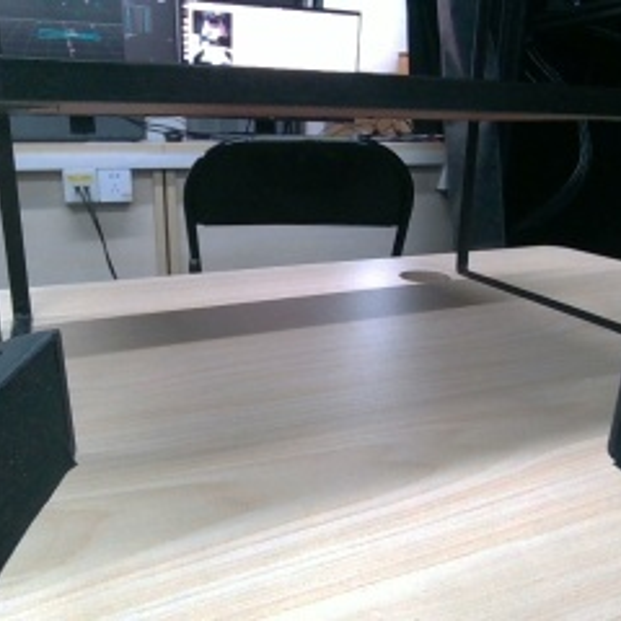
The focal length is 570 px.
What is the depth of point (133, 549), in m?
0.20
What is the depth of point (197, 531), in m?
0.21
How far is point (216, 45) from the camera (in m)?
1.79
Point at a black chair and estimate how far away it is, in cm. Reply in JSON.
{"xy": [298, 195], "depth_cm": 102.0}
